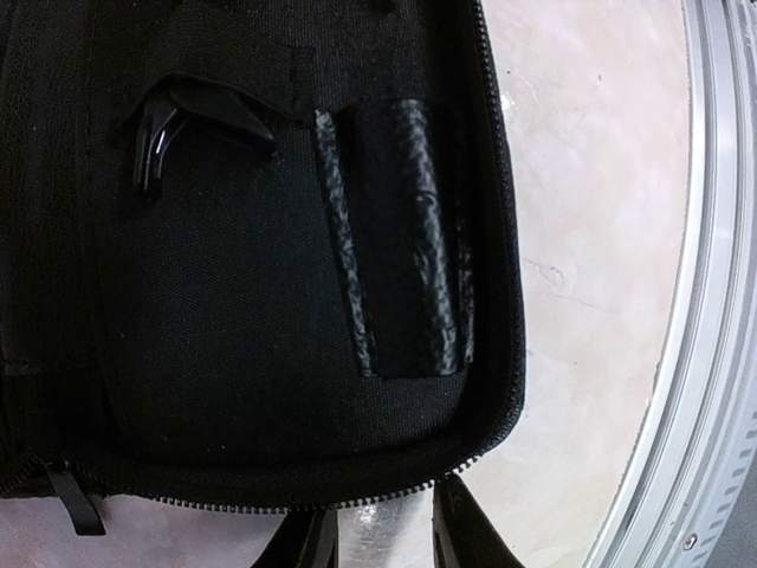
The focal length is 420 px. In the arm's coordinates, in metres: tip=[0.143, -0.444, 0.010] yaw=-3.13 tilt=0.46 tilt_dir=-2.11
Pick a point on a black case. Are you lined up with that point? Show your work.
Black case: at (261, 304)
Spot straight below the gripper: (384, 491)
Error right in the picture ≈ -0.025 m
Error up in the picture ≈ 0.047 m
Picture right, in the arm's axes = (cos(yaw), sin(yaw)) = (cos(-3.13), sin(-3.13)) = (-1.000, -0.012)
Picture up, in the arm's axes = (-sin(yaw), cos(yaw)) = (0.012, -1.000)
Move = error right × picture right + error up × picture up = -0.025 × (-1.000, -0.012) + 0.047 × (0.012, -1.000) = (0.026, -0.047) m
New position = tip + move = (0.143, -0.444) + (0.026, -0.047) = (0.169, -0.491) m
Length of the move = √(0.026² + (-0.047)²) = 0.054 m
Lined up (within 0.02 m)? 0.054 ≥ 0.02, so no
